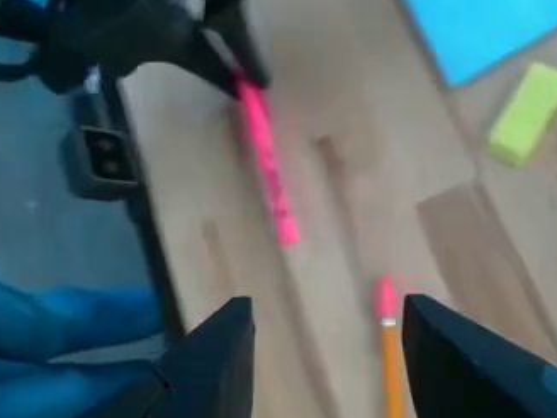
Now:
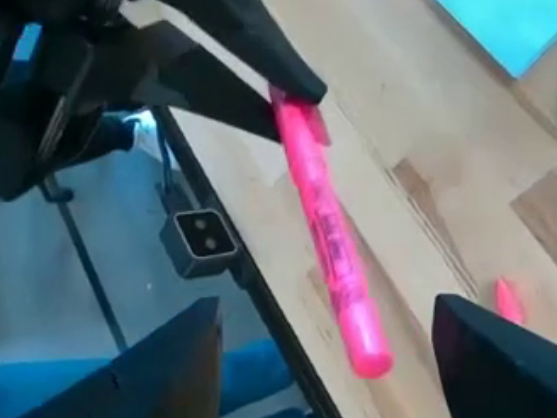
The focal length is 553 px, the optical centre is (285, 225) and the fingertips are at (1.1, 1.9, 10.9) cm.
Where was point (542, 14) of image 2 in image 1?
[495, 35]
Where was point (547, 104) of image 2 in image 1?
[473, 122]
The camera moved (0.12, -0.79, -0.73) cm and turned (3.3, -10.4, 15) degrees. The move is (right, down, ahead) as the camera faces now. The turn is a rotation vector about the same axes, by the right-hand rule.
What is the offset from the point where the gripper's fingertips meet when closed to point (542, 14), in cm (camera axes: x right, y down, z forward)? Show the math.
Match in image 1: (495, 35)
Lens distortion: small
Without the rotation = (495, 35) rotated by (-3.3, 10.4, -15) degrees = (554, -8)
Shift in y = -8 − 14 = -22 px
Pixels from centre = -8 − 225 = -233 px
Depth = (focal length × move down − pixels from centre × move ahead) ÷ shift = (553 × (-0.79) − (-233) × (-0.73)) ÷ (-22) = (-436.87 − 170.09) ÷ (-22) = -606.96 ÷ (-22) = 27.6 cm
Right of the camera = (x − centre x) × depth ÷ focal length = (542 − 285) × 27.6 ÷ 553 = 12.8 cm
Down from the camera = (y − centre y) × depth ÷ focal length = (14 − 225) × 27.6 ÷ 553 = -10.5 cm
From the fingertips = (right, down, depth) − fingertips = (12.8, -10.5, 27.6) − (1.1, 1.9, 10.9) = (11.7, -12.4, 16.7) cm
Between the fingers? no
